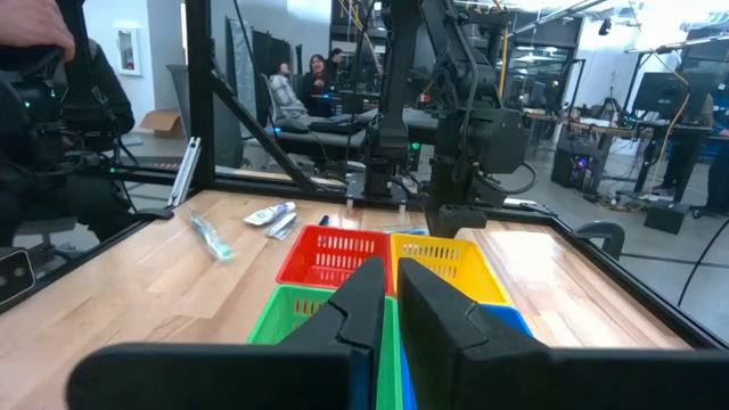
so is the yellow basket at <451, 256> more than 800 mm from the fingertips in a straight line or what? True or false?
False
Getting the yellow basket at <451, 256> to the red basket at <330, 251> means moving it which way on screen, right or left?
Left
